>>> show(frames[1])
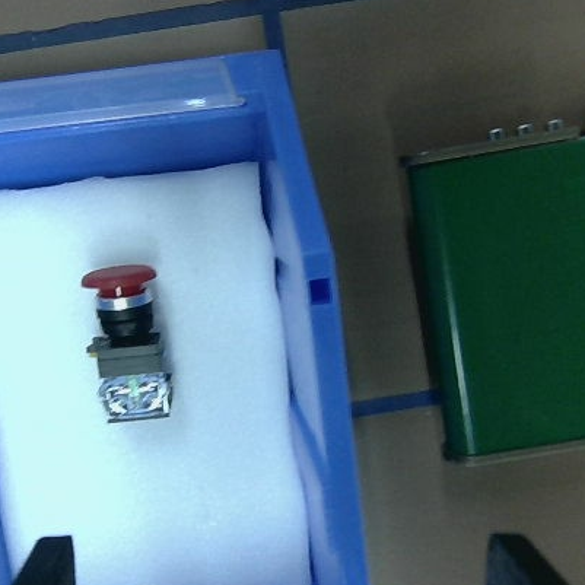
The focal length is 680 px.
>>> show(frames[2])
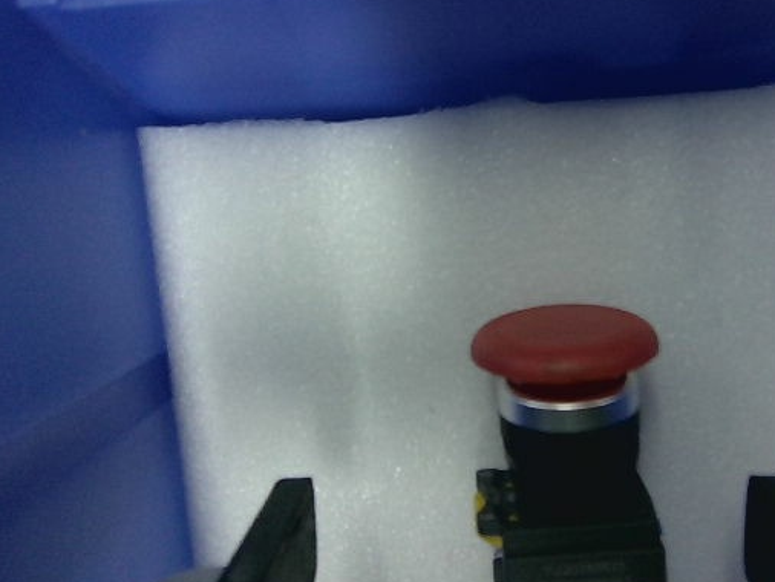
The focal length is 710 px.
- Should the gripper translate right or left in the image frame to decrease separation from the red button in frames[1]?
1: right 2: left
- 2: left
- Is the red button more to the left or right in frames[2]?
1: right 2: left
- 1: right
